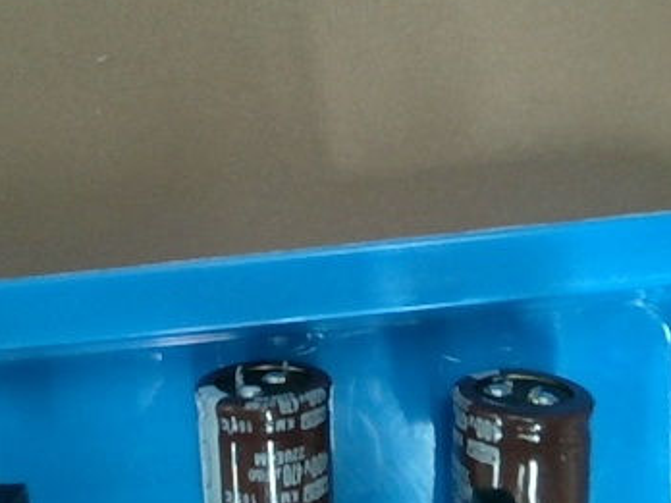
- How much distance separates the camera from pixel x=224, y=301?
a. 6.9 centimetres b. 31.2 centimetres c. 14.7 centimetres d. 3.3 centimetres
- c
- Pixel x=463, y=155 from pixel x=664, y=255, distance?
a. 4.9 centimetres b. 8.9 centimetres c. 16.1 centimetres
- a
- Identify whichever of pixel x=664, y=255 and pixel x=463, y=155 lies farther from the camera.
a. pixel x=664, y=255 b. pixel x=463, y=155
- b
